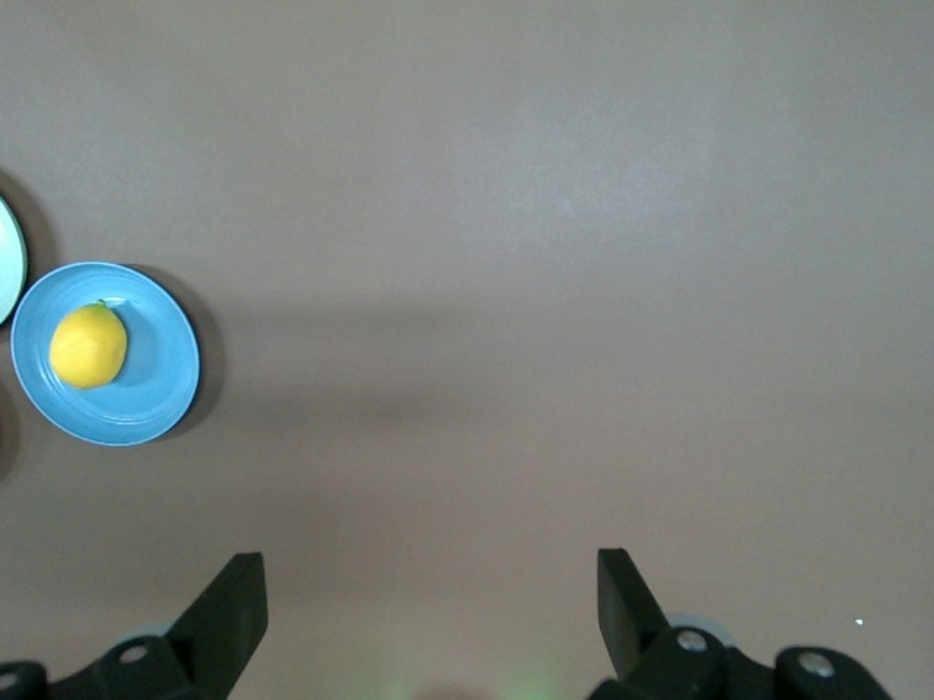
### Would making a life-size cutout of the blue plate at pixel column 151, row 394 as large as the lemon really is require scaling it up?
No.

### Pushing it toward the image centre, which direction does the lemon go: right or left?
Right.

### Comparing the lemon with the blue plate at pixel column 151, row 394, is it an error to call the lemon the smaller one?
No.

